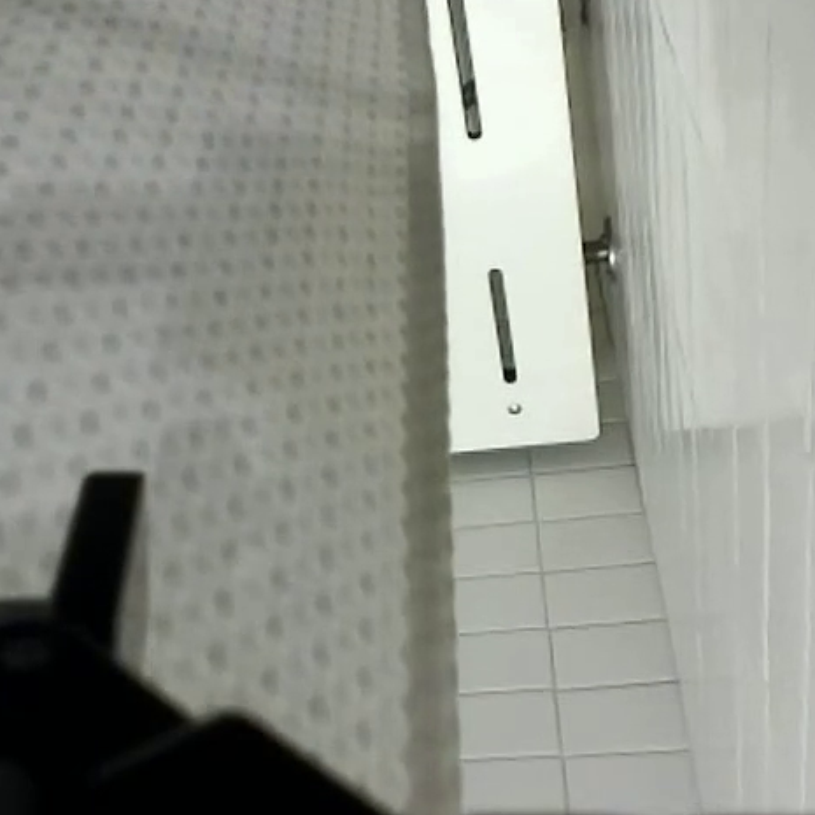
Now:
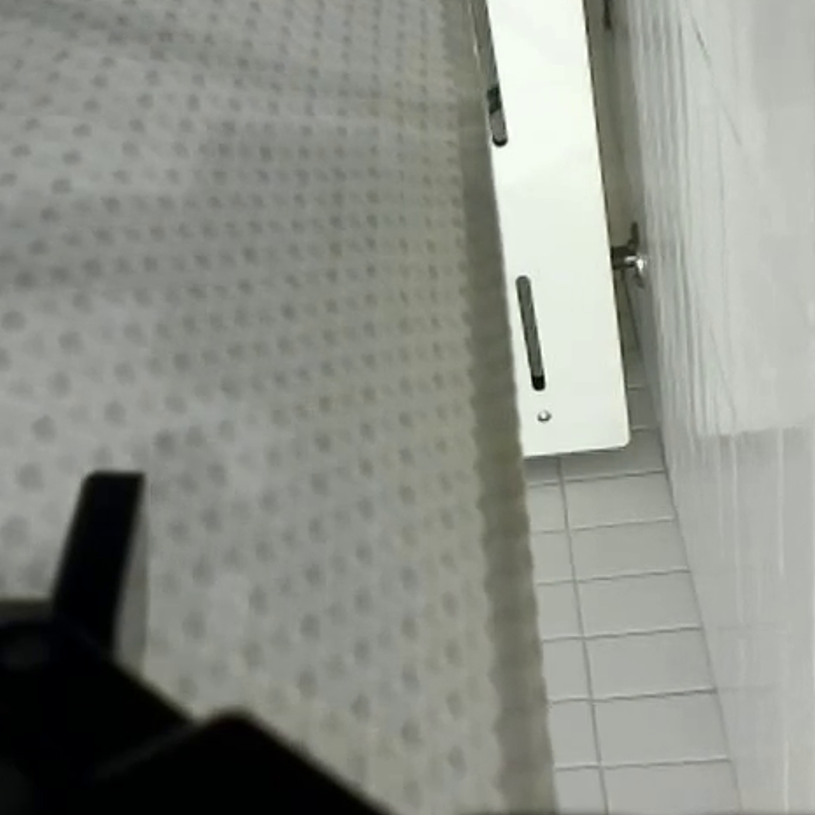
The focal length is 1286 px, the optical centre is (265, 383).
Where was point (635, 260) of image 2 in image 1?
[608, 254]
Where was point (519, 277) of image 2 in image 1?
[491, 270]
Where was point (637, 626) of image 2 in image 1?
[603, 618]
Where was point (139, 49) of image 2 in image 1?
[83, 36]
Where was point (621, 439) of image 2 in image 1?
[591, 432]
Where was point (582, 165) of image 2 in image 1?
[557, 159]
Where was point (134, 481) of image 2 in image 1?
on the gripper
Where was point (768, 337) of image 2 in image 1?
[726, 332]
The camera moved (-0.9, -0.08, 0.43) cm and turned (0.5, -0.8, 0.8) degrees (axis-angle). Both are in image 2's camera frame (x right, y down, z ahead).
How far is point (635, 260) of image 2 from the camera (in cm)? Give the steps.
Match in image 1: (608, 254)
Lens distortion: small
Corrected for the turn = (608, 254) rotated by (-0.5, 0.8, -0.8) degrees = (625, 260)
Parallax in x = 625 - 635 = -10 px
Pixels from centre = 625 - 265 = 360 px
Depth = (focal length * move right - pixels from centre * move ahead) / parallax = (1286 * (-0.9) - 360 * 0.43) / (-10) = (-1157.4 - 154.8) / (-10) = -1312.2 / (-10) = 131.2 cm
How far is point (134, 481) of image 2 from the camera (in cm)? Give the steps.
Match in image 1: it moves with the camera, so can't triangulate
Estimated depth: about 14.9 cm
